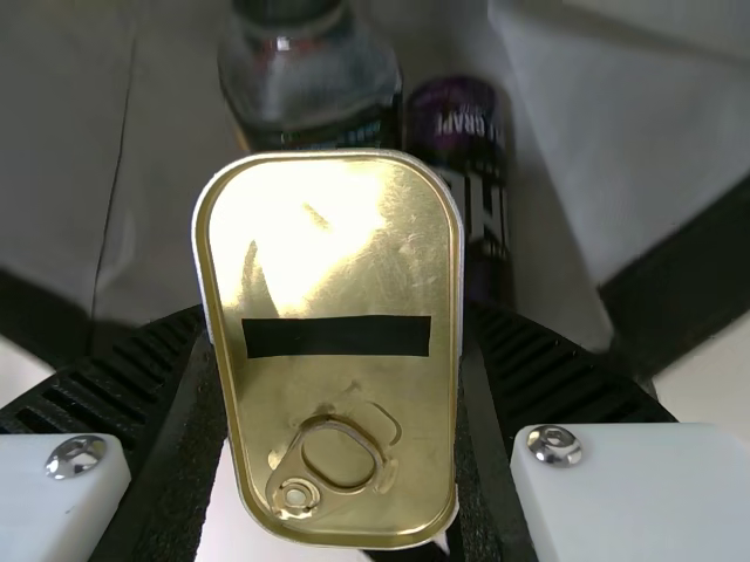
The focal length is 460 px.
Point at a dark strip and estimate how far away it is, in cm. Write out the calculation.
Pixel: (347, 334)
Endpoints: (245, 337), (429, 335)
Size in pixels = sqrt((429 - 245)^2 + (337 - 335)^2) = 184 px
Real size: about 3.9 cm
Distance = focal length * real size / size in pixels = 460 * 3.9 / 184 = 9.8 cm
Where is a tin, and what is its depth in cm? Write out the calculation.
Pixel: (329, 252)
Endpoints: (216, 349), (458, 349)
Size in pixels = 458 - 216 = 242 px
Real size: about 5.2 cm
Distance = focal length * real size / size in pixels = 460 * 5.2 / 242 = 9.9 cm
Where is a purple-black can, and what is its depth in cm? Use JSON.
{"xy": [454, 128], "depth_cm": 22.5}
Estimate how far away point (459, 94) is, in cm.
23.8
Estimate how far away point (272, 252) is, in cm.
9.4
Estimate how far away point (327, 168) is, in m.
0.089
